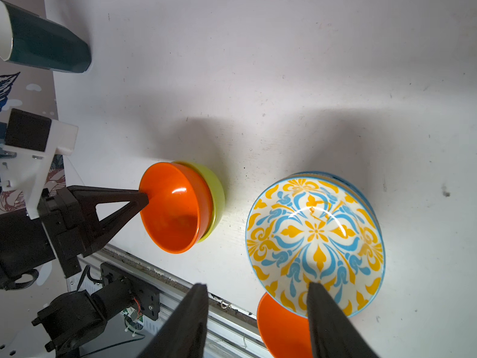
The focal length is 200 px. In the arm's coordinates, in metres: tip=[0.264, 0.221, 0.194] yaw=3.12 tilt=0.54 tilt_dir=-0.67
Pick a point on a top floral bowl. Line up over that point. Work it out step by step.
Top floral bowl: at (313, 231)
Where the gripper would land: (313, 211)
Offset right in the picture ~ 0.001 m
Offset up in the picture ~ -0.020 m
Picture right, in the arm's axes = (cos(yaw), sin(yaw)) = (cos(3.12), sin(3.12)) = (-1.000, 0.022)
Picture up, in the arm's axes = (-sin(yaw), cos(yaw)) = (-0.022, -1.000)
Move = offset right * picture right + offset up * picture up = 0.001 * (-1.000, 0.022) + (-0.020) * (-0.022, -1.000) = (-0.001, 0.020) m
Goal = tip + move = (0.264, 0.221) + (-0.001, 0.020) = (0.263, 0.241) m
Length of the move = sqrt((-0.001)**2 + 0.020**2) = 0.02002 m
Lined up already (within 0.02 m)? 0.02002 >= 0.02, so no
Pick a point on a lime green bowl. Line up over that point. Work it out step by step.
Lime green bowl: at (214, 184)
Where the gripper would land: (313, 211)
Offset right in the picture ~ -0.133 m
Offset up in the picture ~ 0.015 m
Picture right, in the arm's axes = (cos(yaw), sin(yaw)) = (cos(3.12), sin(3.12)) = (-1.000, 0.022)
Picture up, in the arm's axes = (-sin(yaw), cos(yaw)) = (-0.022, -1.000)
Move = offset right * picture right + offset up * picture up = -0.133 * (-1.000, 0.022) + 0.015 * (-0.022, -1.000) = (0.133, -0.018) m
Goal = tip + move = (0.264, 0.221) + (0.133, -0.018) = (0.397, 0.203) m
Length of the move = sqrt(0.133**2 + (-0.018)**2) = 0.134 m
Lined up already (within 0.02 m)? 0.134 >= 0.02, so no
